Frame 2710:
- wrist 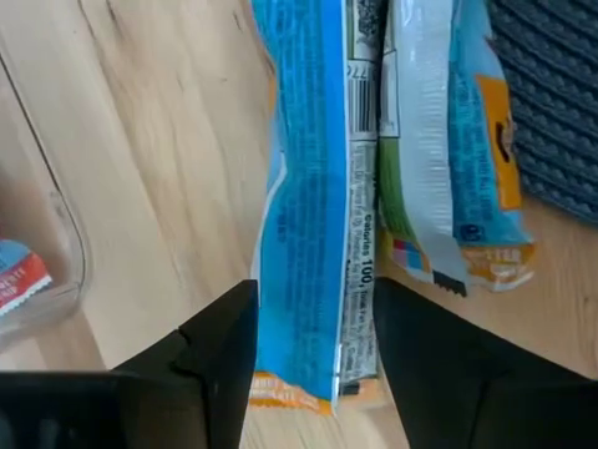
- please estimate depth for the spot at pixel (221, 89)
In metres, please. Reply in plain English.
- Looks like 0.128m.
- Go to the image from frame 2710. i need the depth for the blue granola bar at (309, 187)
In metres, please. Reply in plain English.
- The depth is 0.102m.
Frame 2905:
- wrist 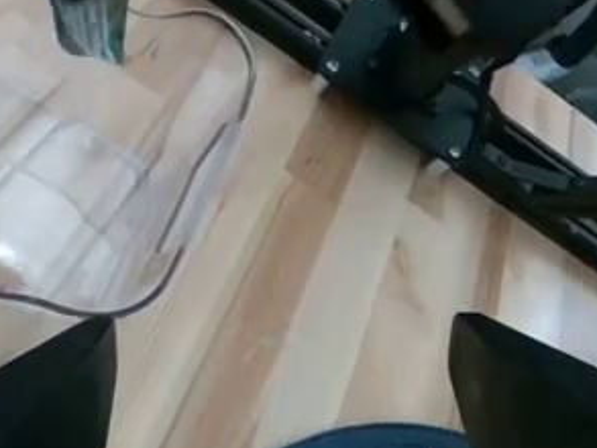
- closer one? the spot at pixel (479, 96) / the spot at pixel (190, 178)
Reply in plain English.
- The spot at pixel (190, 178) is nearer the lens.
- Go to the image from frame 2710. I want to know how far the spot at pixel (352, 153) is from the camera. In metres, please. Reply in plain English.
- Estimated at 0.099m.
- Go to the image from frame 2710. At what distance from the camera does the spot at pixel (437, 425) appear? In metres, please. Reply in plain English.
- I'd estimate 0.073m.
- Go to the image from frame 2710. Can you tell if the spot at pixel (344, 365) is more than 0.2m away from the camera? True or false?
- False
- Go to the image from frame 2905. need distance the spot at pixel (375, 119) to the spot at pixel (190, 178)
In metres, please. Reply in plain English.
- Around 0.177m.
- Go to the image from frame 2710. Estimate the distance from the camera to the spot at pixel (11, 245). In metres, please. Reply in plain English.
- 0.136m from the camera.
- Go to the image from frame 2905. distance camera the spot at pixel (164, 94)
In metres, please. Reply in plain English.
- It's about 0.412m away.
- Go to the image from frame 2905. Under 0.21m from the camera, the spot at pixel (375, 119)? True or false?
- False
